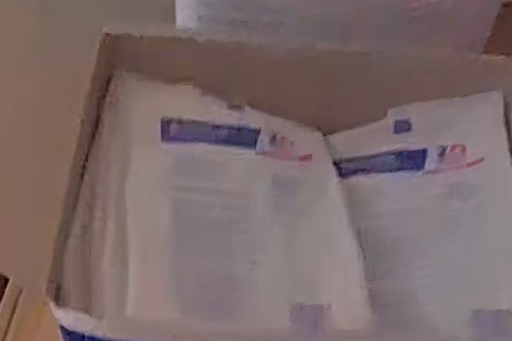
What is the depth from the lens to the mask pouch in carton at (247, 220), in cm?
40.0
